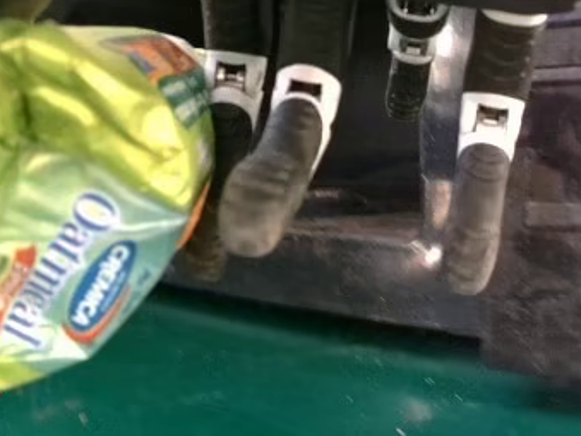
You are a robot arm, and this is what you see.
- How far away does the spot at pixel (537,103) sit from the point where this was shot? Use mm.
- 175 millimeters
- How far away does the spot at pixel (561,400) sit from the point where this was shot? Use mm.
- 189 millimeters
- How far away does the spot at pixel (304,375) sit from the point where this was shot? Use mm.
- 229 millimeters
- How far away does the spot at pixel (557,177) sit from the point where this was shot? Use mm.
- 174 millimeters
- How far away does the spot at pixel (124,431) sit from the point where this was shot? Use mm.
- 191 millimeters
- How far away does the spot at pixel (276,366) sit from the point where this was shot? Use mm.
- 236 millimeters
